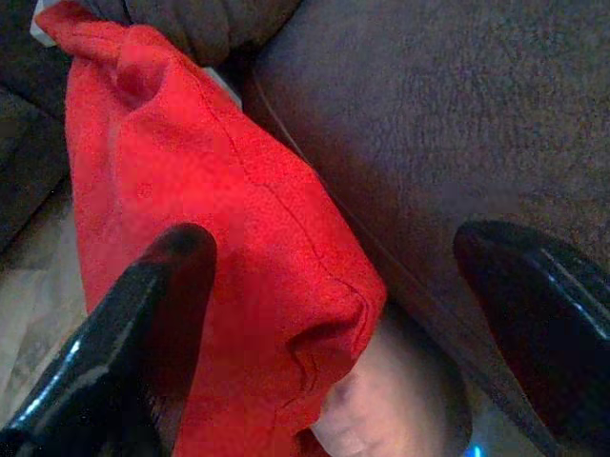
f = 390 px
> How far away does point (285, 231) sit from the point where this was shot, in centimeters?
Approx. 12.2 cm
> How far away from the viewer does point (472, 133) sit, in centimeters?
Approx. 14.8 cm
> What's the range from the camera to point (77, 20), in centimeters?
Approx. 22.4 cm
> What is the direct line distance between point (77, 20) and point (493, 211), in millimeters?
Approx. 246 mm
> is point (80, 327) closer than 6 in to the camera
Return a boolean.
True
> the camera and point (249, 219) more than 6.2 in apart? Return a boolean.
False
